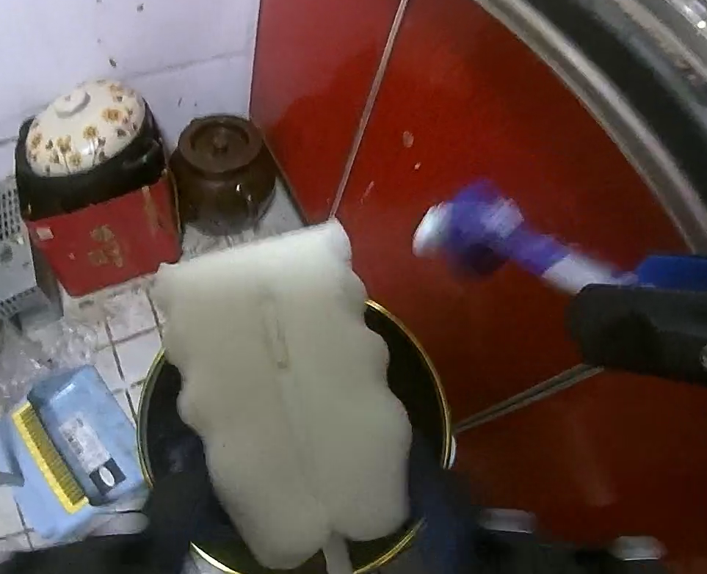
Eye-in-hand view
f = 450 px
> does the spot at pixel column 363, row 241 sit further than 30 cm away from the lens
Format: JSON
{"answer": true}
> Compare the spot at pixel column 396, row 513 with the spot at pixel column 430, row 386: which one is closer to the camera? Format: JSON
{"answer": "spot at pixel column 396, row 513"}
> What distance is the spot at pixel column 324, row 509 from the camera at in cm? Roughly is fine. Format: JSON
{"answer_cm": 9}
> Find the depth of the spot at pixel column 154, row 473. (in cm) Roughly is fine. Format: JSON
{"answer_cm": 28}
